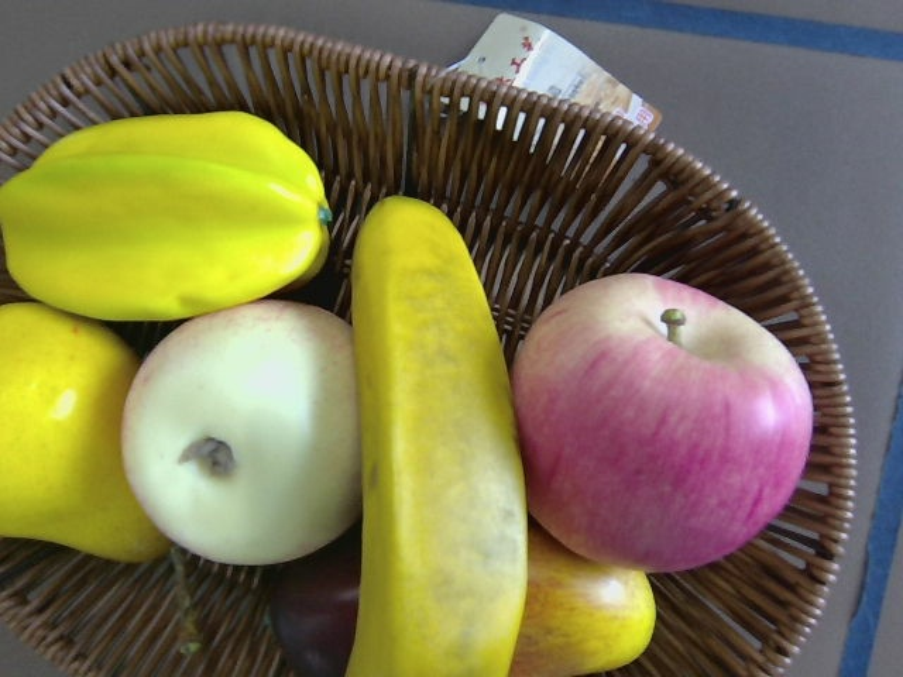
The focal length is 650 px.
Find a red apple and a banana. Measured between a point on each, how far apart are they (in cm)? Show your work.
Red apple: pixel (666, 443), depth ≈ 15.2 cm
Banana: pixel (443, 570), depth ≈ 14.7 cm
Difference across the image ≈ 5.9 cm
Depth difference = 15.2 − 14.7 = 0.5 cm
Distance = √(difference across the image² + depth difference²) = √(5.9² + 0.5²) = 5.9 cm
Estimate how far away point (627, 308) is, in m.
0.175
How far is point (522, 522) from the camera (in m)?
0.156
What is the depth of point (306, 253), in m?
0.200
